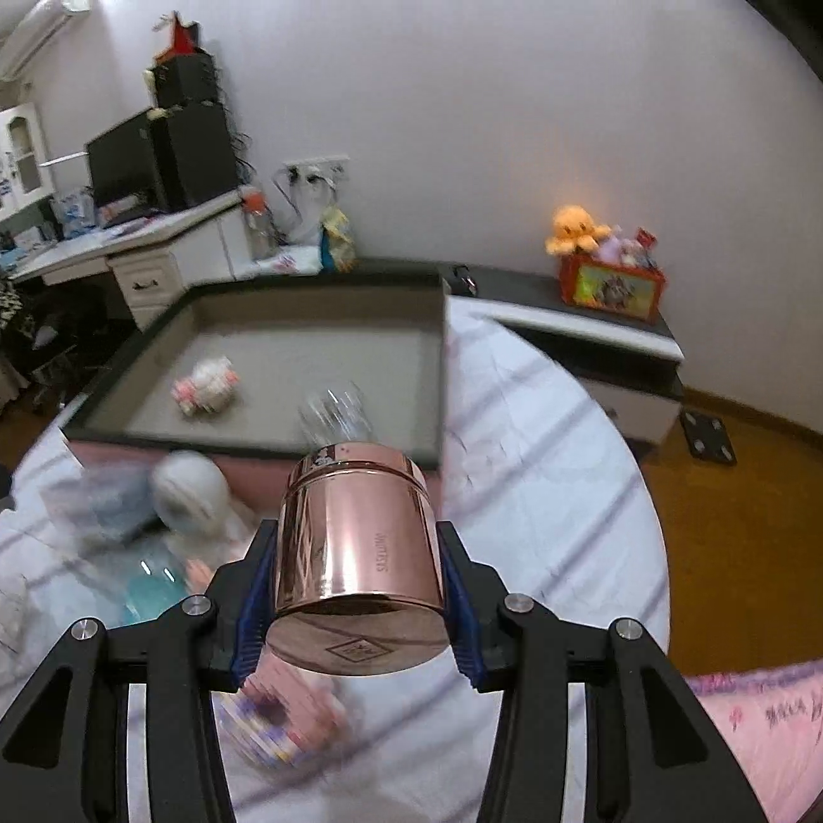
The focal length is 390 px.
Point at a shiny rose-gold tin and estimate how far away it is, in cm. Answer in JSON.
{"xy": [362, 539], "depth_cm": 8.6}
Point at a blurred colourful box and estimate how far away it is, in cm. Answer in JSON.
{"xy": [286, 728], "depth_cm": 13.2}
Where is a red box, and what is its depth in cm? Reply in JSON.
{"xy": [612, 285], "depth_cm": 89.4}
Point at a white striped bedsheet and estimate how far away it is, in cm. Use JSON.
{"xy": [520, 507], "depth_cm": 21.9}
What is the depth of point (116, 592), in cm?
20.1
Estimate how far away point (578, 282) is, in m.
0.94
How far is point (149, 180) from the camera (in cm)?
115.2
